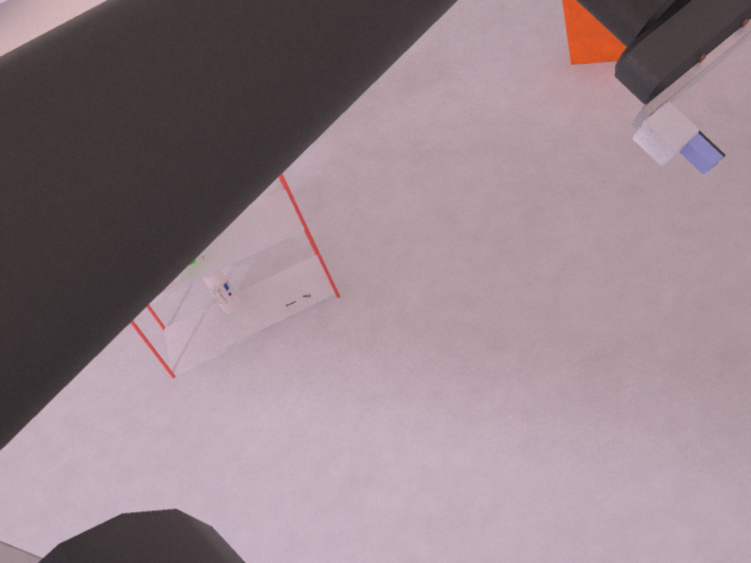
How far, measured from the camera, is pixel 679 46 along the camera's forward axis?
15.27 inches

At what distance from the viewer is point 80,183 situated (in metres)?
0.162

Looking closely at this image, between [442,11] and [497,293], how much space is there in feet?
5.426

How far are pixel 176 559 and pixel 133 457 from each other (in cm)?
182.1

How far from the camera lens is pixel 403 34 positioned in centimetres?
28.1

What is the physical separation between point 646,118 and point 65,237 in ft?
1.056

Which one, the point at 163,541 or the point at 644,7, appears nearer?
the point at 163,541

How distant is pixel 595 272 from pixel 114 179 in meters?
1.838

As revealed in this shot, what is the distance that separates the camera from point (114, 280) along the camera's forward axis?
0.170 meters

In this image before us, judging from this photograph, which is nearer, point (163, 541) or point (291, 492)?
point (163, 541)

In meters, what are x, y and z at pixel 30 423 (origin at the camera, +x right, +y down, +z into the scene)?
(-1.041, 0.429, 2.146)

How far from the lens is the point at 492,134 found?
8.290 feet

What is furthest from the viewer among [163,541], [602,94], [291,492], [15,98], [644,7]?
[602,94]

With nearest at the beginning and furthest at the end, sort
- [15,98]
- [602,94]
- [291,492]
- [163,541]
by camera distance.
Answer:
[15,98] < [163,541] < [291,492] < [602,94]

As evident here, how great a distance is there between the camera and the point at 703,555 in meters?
1.296

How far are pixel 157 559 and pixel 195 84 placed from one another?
0.149 meters

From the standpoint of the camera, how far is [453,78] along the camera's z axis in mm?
2921

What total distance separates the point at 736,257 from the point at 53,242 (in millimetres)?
1895

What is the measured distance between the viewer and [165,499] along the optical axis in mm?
1774

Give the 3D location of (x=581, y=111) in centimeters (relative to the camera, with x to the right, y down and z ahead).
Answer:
(71.4, -59.0, 246.3)

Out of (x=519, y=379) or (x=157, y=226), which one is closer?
(x=157, y=226)

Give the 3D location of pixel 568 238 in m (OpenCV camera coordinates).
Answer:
(0.547, -0.121, 2.016)

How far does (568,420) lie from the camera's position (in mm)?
1587
